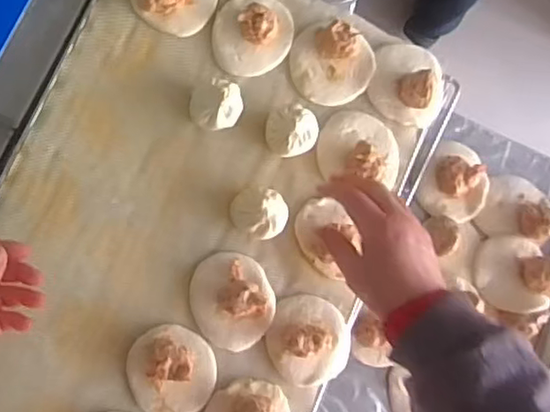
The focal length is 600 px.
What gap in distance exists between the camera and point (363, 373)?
2.324 feet

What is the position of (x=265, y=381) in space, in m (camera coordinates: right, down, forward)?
(-0.014, 0.180, 0.624)

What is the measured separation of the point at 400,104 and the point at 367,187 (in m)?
0.195

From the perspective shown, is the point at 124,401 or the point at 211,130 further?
the point at 211,130

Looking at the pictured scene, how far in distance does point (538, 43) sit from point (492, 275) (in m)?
1.356

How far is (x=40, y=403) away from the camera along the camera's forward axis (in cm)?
56.0

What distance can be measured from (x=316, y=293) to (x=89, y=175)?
271mm

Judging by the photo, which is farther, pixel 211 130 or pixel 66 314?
pixel 211 130

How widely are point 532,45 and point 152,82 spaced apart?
155.7cm

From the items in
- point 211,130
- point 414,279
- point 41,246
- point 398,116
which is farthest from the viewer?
point 398,116

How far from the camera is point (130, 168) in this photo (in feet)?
2.019

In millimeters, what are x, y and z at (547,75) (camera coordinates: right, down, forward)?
(755, -377, 1951)

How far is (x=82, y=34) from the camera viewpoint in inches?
24.26

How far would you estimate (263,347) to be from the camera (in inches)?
24.79

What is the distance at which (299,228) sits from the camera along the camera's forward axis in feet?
2.172

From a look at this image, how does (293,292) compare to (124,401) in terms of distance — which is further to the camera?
(293,292)

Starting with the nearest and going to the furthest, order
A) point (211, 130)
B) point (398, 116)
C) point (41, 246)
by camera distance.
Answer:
point (41, 246), point (211, 130), point (398, 116)

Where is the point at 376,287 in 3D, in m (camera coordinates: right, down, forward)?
(0.079, 0.068, 0.530)

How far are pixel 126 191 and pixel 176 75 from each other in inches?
5.55

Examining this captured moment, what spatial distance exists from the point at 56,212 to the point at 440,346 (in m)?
0.368

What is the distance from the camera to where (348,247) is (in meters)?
0.541

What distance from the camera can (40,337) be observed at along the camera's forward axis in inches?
22.31

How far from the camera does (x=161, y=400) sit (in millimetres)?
586
